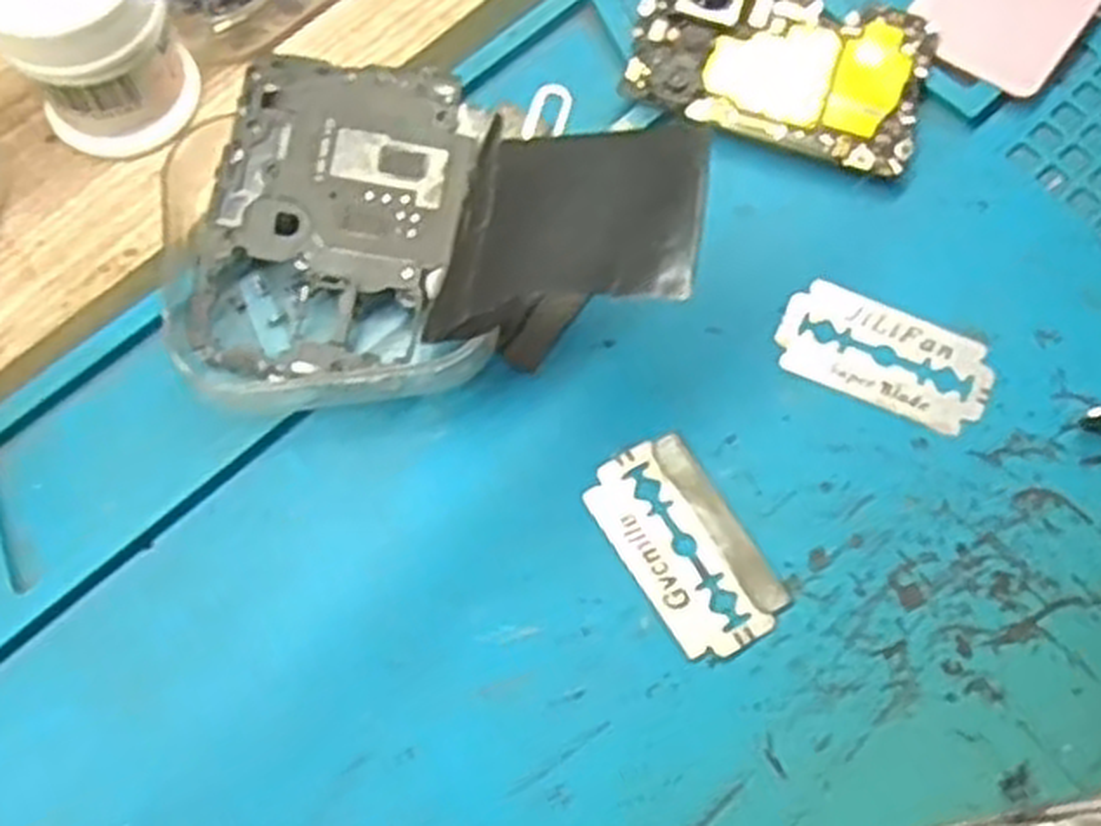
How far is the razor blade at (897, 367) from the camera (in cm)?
22.3
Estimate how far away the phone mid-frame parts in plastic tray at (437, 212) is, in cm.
21.5
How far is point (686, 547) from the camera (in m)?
0.206
